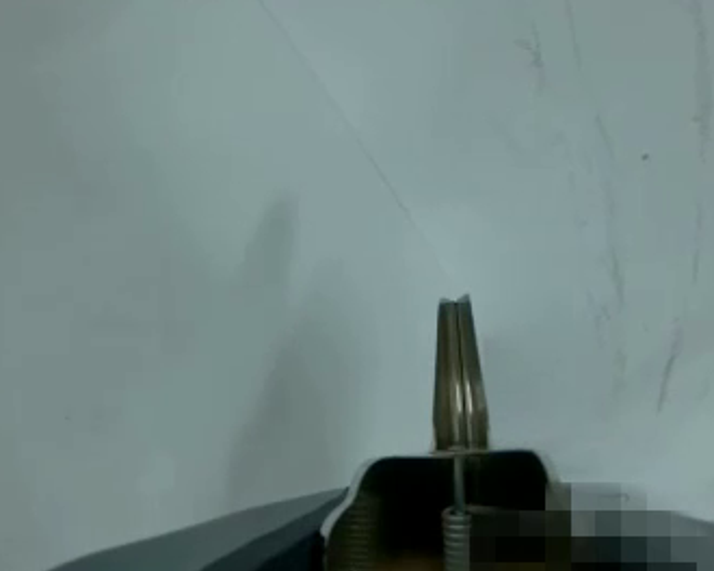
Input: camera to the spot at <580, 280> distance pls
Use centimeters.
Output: The camera is 34.2 centimeters from the spot at <580, 280>.
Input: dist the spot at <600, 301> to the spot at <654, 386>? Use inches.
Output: Around 13.3 inches, point to point.
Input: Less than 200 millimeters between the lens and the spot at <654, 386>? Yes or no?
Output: No.
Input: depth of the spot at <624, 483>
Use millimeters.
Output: Approximately 1053 millimeters.
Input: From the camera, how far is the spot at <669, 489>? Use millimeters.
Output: Around 1135 millimeters.
